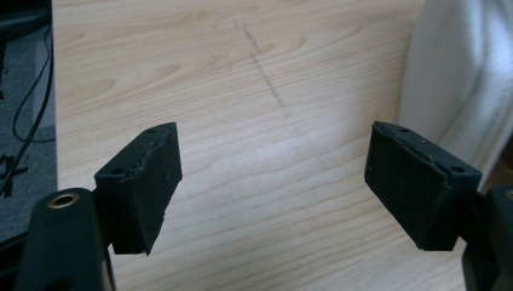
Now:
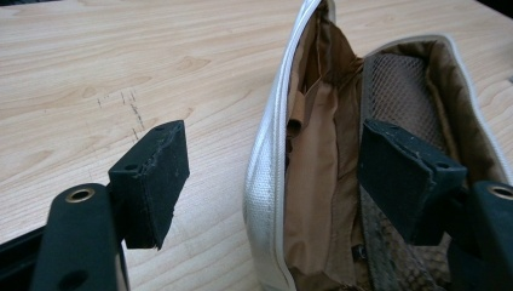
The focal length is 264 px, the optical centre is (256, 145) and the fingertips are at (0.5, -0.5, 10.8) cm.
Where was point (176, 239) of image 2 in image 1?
[307, 153]
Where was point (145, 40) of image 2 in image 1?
out of view
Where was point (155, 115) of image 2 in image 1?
[269, 42]
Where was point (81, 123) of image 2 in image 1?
[201, 43]
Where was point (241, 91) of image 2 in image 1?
[351, 26]
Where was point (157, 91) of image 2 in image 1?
[268, 20]
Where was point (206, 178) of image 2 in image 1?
[328, 103]
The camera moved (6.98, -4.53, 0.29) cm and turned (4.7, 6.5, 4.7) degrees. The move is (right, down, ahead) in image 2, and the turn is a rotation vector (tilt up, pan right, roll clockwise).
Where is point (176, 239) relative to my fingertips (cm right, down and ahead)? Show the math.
Same point in image 1: (307, 153)
Lens distortion: small
Without the rotation = (307, 153) rotated by (-4.7, -6.5, -4.7) degrees = (278, 172)
Parallax in x = 278 - 176 = 102 px
Pixels from centre = 278 - 256 = 22 px
Depth = (focal length * move right - pixels from centre * move ahead) / parallax = (264 * 6.98 - 22 * 0.29) / 102 = (1842.72 - 6.38) / 102 = 1836.34 / 102 = 18.0 cm
Right of the camera = (x - centre x) * depth / focal length = (176 - 256) * 18.0 / 264 = -5.5 cm
Down from the camera = (y - centre y) * depth / focal length = (239 - 145) * 18.0 / 264 = 6.4 cm
Offset = (right, down, depth) - fingertips = (-5.5, 6.4, 18.0) - (0.5, -0.5, 10.8) = (-6.0, 6.9, 7.2) cm
If I closed now, would that point be between the fingertips? no
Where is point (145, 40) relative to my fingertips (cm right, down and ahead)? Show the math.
Same point in image 1: out of view, so can't triangulate
Depth ≈ 30.3 cm
Right of the camera ≈ -12.9 cm
Down from the camera ≈ -12.2 cm
Offset = (right, down, depth) - fingertips = (-12.9, -12.2, 30.3) - (0.5, -0.5, 10.8) = (-13.4, -11.7, 19.5) cm
If I closed now, would that point be between the fingertips? no
